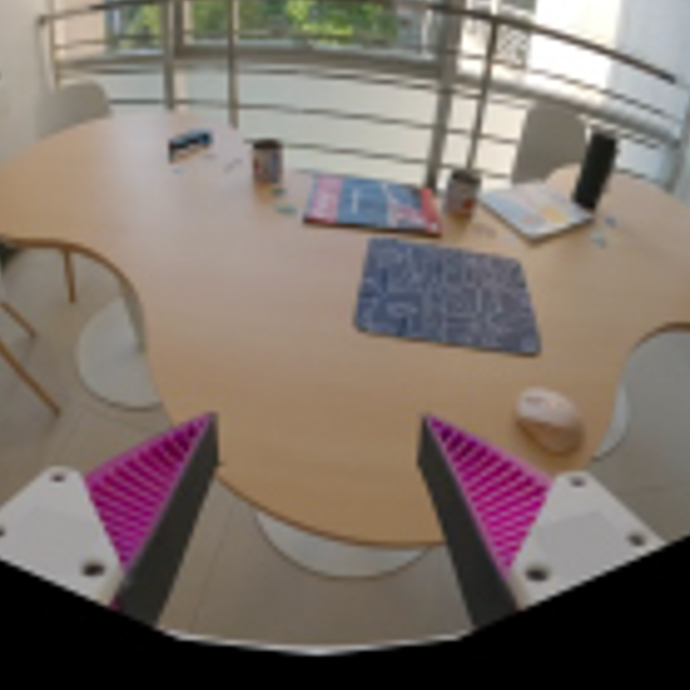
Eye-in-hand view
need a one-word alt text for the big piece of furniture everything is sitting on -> Table
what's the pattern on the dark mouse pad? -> light maze-like lines
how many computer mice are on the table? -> There is one computer mouse on the table.
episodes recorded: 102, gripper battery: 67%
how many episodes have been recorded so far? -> 102 episodes have been recorded so far.
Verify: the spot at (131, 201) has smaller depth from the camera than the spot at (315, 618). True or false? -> true
